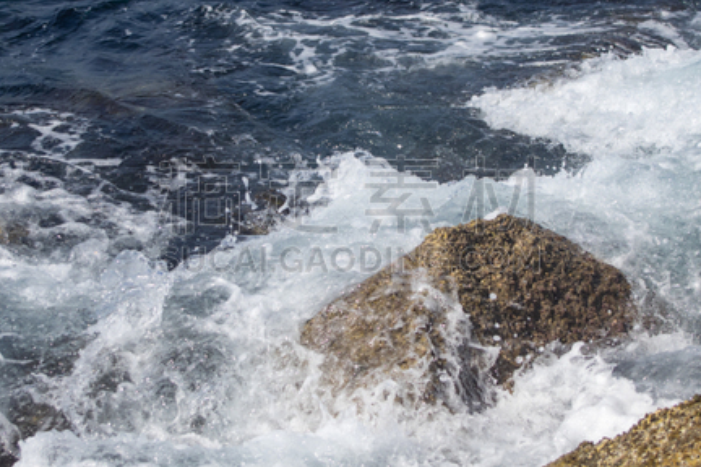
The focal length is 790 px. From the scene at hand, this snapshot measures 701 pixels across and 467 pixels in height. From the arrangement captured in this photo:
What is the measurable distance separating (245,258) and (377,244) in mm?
923

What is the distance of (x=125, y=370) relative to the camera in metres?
4.52

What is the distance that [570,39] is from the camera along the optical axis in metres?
8.07

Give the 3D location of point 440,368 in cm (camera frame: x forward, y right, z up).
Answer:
(399, 45, -68)

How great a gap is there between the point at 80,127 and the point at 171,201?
1.58m

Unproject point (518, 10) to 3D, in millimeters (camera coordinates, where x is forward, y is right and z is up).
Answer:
(8943, 1901, 2528)

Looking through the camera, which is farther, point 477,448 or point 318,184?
point 318,184

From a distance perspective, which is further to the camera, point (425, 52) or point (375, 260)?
point (425, 52)

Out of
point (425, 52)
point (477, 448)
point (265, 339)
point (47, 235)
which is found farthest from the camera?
point (425, 52)

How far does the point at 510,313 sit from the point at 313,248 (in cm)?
164

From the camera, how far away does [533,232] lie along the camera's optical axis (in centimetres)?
446

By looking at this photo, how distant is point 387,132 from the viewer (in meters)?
6.93

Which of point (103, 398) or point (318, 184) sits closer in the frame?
point (103, 398)

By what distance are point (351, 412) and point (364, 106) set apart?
13.0 ft

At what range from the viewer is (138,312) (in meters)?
4.94

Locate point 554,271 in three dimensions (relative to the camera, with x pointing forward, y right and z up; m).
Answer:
(4.37, 1.12, -0.21)

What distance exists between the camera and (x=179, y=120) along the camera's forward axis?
728 cm

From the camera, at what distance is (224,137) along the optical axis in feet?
23.2

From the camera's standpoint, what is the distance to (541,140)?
667cm

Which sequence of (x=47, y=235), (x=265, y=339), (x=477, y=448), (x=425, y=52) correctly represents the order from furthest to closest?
(x=425, y=52) > (x=47, y=235) > (x=265, y=339) > (x=477, y=448)

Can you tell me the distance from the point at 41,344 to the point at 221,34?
5011mm

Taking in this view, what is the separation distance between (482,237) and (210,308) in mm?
1770

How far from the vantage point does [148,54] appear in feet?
27.7
